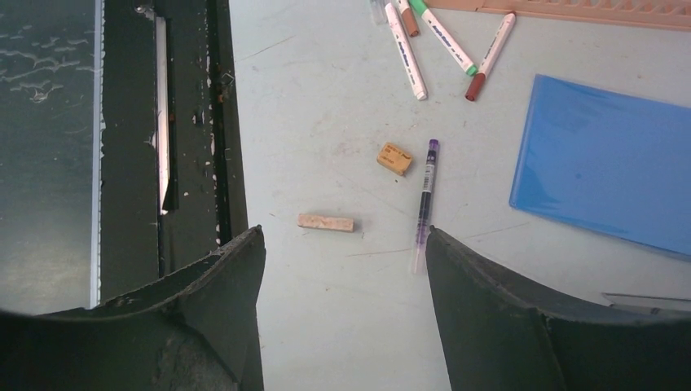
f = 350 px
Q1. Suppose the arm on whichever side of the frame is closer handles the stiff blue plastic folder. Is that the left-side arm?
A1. no

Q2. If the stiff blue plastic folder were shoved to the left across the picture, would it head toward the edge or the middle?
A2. the middle

